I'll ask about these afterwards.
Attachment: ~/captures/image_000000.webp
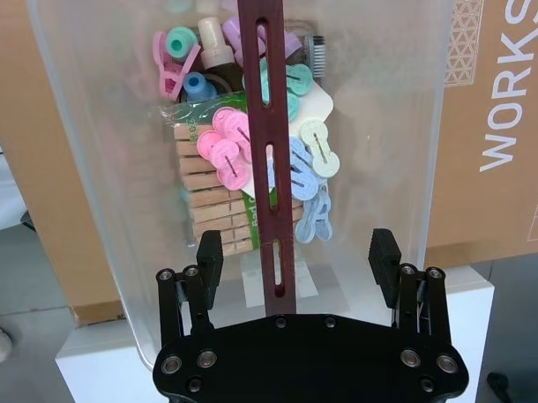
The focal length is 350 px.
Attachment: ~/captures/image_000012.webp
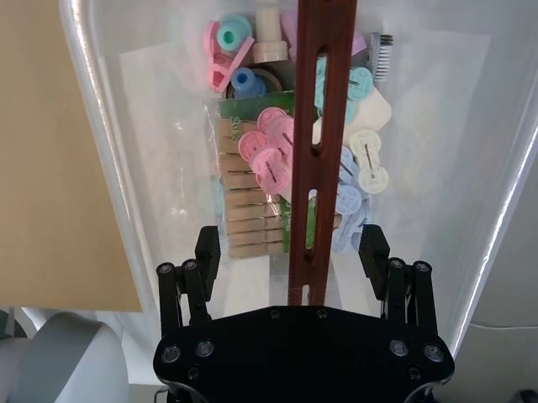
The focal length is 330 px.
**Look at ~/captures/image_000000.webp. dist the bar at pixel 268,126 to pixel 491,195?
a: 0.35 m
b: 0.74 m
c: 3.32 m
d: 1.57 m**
a

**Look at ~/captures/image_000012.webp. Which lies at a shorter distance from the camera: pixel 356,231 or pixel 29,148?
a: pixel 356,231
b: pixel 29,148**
a

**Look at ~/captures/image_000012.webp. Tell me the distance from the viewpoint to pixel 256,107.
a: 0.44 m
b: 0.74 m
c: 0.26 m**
c

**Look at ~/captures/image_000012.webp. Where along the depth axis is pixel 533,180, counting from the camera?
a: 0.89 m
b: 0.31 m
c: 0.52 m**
a

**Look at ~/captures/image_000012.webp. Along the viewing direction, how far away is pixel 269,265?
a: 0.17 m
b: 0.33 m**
b

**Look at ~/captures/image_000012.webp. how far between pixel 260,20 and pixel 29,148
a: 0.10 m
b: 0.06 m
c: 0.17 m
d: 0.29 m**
d

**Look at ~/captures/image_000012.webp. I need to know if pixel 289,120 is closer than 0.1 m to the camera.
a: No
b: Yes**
a

